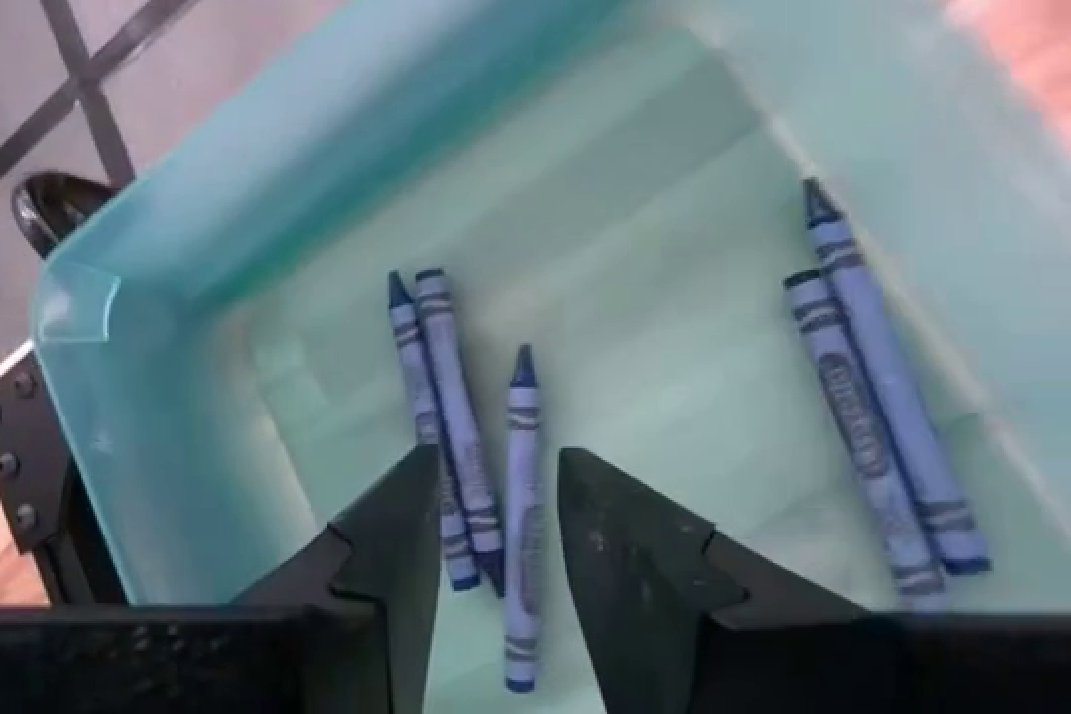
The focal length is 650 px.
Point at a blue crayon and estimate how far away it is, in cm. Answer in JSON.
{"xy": [947, 518], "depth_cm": 13.9}
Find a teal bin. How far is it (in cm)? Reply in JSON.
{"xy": [560, 147], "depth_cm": 17.8}
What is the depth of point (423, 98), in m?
0.167
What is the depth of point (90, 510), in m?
0.217
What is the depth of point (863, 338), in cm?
14.7
